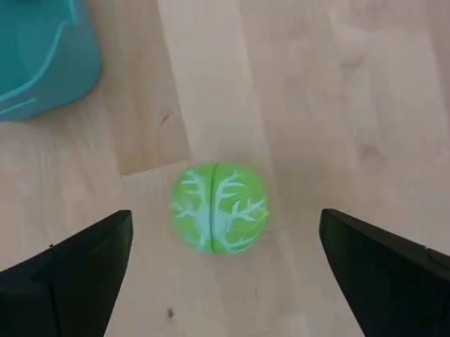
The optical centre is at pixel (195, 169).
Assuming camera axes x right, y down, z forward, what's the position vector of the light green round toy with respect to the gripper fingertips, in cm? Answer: (0.0, 0.1, 3.9)
